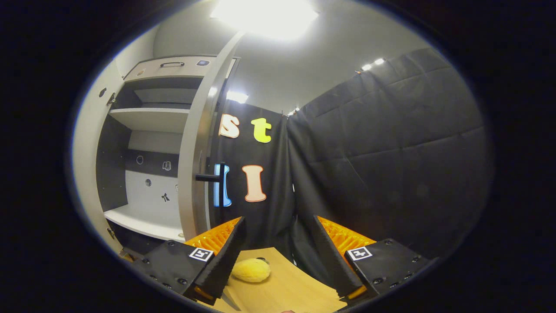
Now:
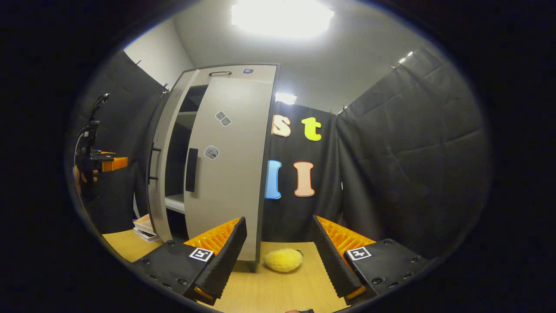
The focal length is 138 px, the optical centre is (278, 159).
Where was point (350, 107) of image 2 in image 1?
[303, 109]
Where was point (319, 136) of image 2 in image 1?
[268, 138]
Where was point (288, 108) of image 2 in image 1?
[238, 107]
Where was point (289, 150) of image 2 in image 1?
[237, 153]
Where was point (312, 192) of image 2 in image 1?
[263, 197]
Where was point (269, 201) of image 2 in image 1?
[220, 209]
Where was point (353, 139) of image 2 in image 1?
[304, 142]
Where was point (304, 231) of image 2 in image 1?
[262, 237]
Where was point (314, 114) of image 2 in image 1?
[265, 114]
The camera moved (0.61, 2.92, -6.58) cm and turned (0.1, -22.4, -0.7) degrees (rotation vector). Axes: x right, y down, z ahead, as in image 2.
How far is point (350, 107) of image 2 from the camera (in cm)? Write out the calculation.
Match in image 1: (303, 109)
Lens distortion: too large to triangulate
Depth by eye: about 99.3 cm
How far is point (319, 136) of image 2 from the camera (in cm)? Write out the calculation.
Match in image 1: (268, 138)
Lens distortion: small
Without the rotation = (268, 138) rotated by (-0.1, 22.4, 0.7) degrees = (324, 137)
Disparity in x = 324 - 319 = 5 px, too small to triangulate
Depth by eye: about 115.4 cm
